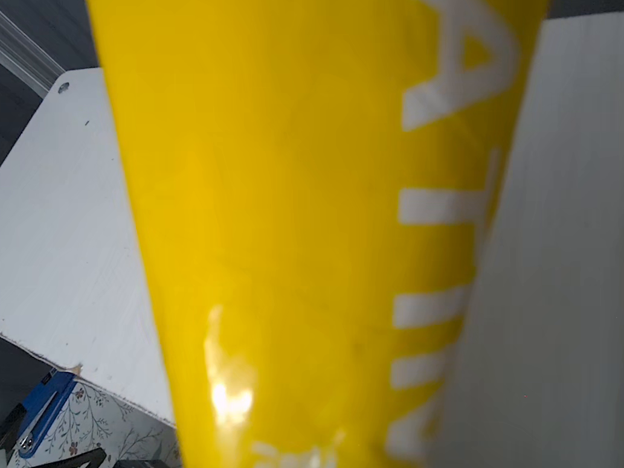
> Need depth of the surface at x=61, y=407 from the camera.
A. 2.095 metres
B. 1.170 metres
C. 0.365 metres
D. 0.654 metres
D
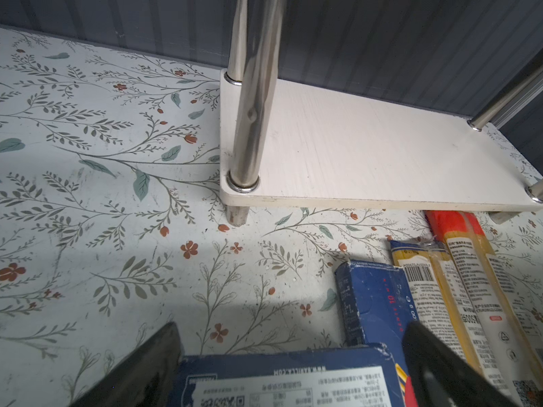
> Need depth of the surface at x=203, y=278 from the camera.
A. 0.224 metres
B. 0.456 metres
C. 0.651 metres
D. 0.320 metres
A
